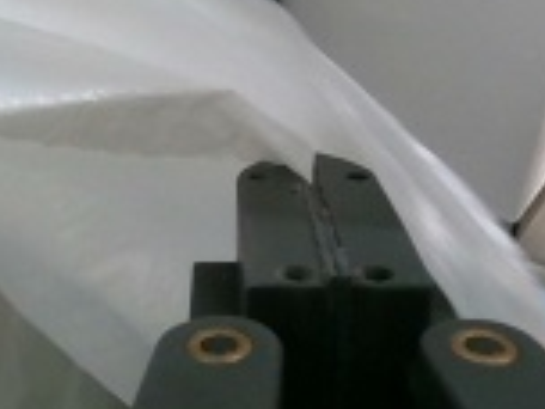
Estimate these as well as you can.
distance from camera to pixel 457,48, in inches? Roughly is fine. 73
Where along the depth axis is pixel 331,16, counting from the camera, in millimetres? 1969
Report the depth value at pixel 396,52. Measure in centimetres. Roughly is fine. 193
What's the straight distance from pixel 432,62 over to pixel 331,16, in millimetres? 281
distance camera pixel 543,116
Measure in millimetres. 1831
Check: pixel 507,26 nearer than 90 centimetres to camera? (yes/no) no
